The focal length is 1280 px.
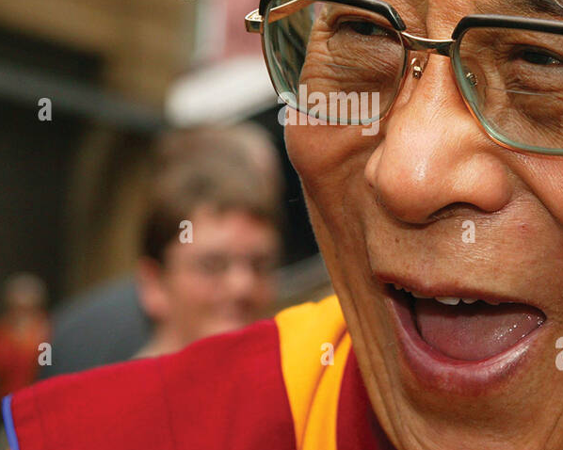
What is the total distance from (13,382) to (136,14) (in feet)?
15.2

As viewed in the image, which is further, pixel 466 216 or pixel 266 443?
pixel 266 443

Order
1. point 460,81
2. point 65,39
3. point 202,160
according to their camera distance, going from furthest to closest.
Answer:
point 65,39, point 202,160, point 460,81

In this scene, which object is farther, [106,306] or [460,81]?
[106,306]

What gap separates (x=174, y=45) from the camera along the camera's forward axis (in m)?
10.8

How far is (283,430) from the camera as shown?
1.29m

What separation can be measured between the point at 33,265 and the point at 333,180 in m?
8.90

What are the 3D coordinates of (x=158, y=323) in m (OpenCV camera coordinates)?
(-0.28, 0.22, 2.95)

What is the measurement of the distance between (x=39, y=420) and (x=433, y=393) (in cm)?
41

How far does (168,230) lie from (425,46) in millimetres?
1988

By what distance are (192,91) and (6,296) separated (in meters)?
2.01

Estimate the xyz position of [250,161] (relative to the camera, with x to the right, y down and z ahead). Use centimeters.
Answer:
(-7, -15, 305)

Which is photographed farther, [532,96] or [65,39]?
[65,39]

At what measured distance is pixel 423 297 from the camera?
3.71 ft

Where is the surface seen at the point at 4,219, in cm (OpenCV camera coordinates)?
(-202, -4, 944)

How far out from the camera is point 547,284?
3.46ft

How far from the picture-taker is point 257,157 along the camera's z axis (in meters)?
3.10

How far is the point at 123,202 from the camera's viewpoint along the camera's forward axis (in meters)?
10.3

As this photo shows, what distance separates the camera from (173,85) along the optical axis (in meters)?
10.7

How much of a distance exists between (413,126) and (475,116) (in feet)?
0.17

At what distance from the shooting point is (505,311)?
43.3 inches

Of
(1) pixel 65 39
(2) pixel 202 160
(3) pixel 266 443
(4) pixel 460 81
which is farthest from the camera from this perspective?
(1) pixel 65 39

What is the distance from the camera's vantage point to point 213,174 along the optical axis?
301cm
